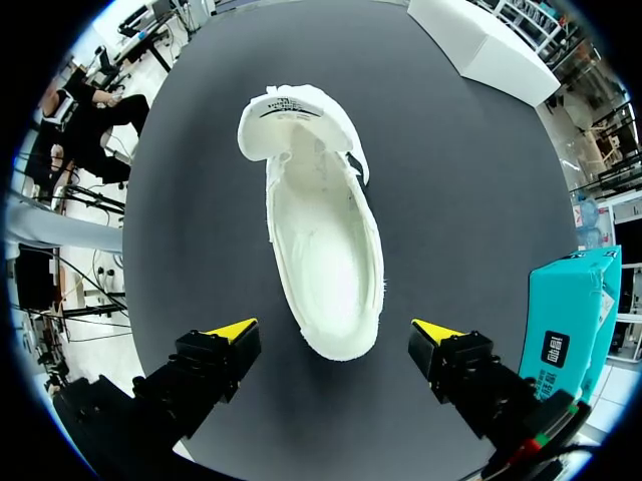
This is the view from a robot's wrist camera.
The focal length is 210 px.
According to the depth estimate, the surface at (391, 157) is 24.8 cm from the camera.
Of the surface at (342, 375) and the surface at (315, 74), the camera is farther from the surface at (315, 74).
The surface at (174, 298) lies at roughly 22.4 cm from the camera.
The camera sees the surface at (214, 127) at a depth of 24.7 cm.
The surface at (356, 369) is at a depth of 22.4 cm.
